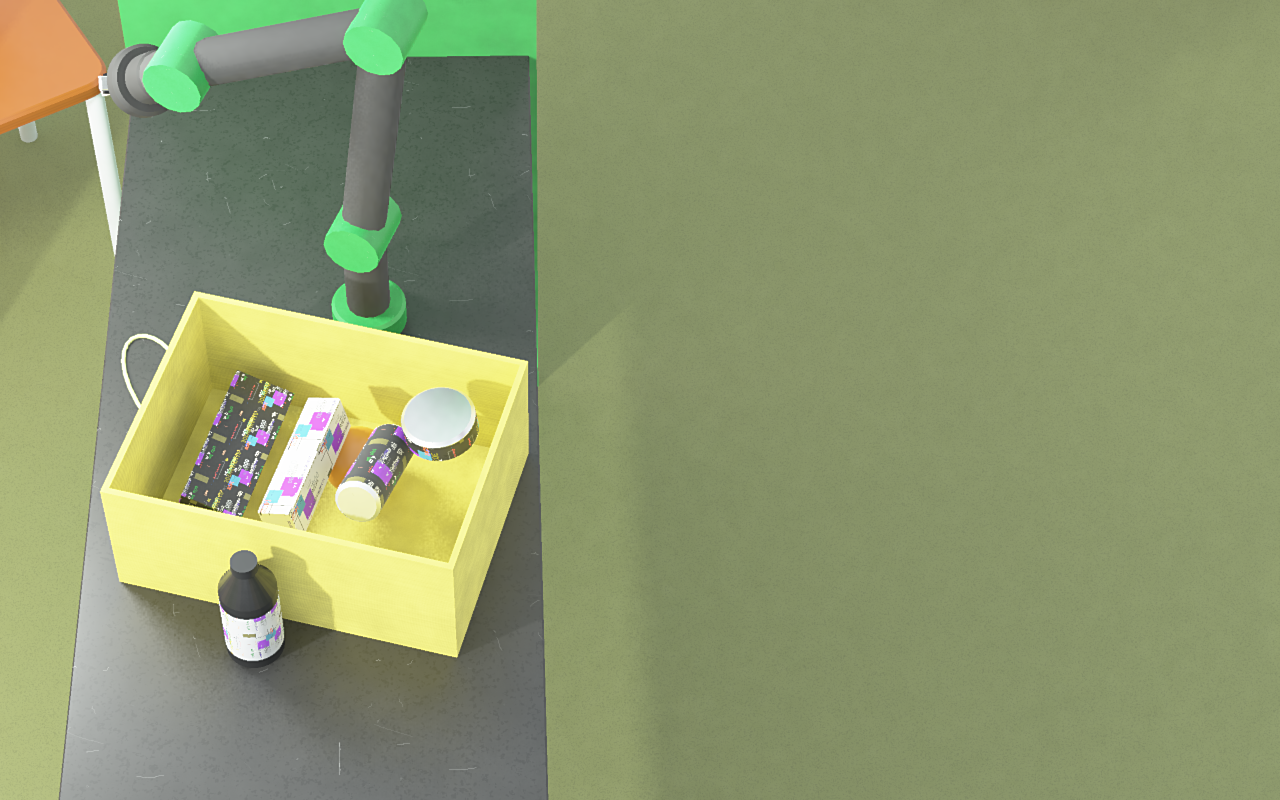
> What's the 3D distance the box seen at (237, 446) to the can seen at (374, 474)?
Looks like 0.20 m.
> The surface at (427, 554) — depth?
I'd estimate 3.11 m.
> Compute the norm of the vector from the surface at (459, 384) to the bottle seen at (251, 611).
About 0.38 m apart.
